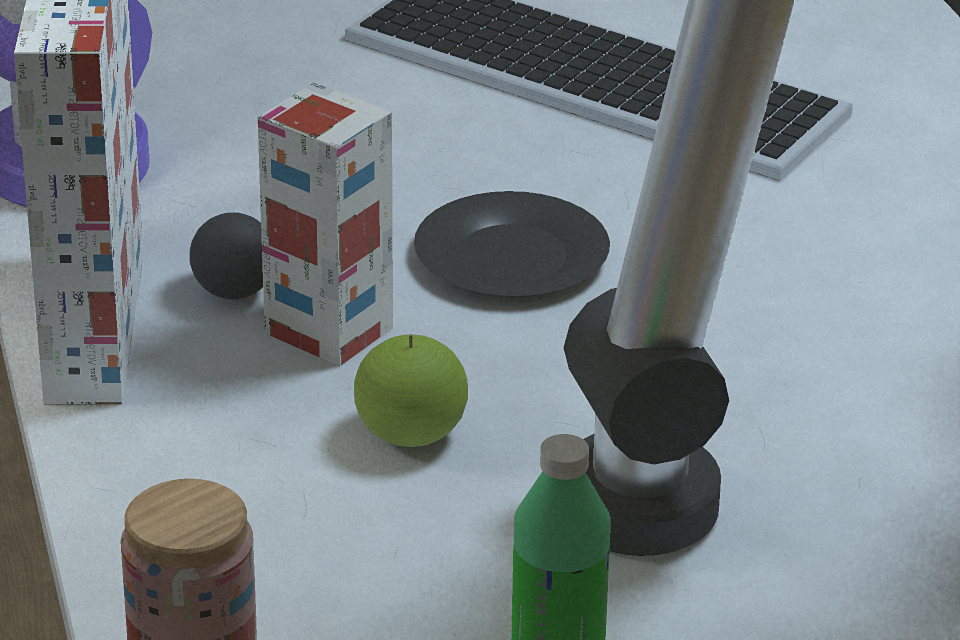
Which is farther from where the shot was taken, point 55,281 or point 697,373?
point 55,281

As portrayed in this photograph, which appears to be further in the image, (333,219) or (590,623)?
(333,219)

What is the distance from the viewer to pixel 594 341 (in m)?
2.042

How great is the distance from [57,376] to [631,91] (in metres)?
0.622

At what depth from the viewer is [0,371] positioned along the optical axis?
3.852 metres

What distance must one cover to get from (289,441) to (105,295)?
168mm

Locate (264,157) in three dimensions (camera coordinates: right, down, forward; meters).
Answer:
(-0.157, -0.118, 2.206)

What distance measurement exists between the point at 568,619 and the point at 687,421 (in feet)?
0.621

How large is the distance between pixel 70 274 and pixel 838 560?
577 mm

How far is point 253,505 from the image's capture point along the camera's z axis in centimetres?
211.9

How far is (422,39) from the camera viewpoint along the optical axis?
8.696 feet

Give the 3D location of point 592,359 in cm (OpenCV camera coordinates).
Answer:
(7.6, 2.7, 203.6)

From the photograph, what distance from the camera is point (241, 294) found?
7.586 ft

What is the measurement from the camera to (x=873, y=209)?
2456mm

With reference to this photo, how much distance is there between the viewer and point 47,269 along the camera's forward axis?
215.1cm

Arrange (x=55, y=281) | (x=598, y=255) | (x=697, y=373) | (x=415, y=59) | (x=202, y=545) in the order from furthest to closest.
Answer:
1. (x=415, y=59)
2. (x=598, y=255)
3. (x=55, y=281)
4. (x=697, y=373)
5. (x=202, y=545)

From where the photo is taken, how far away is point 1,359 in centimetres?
387.4
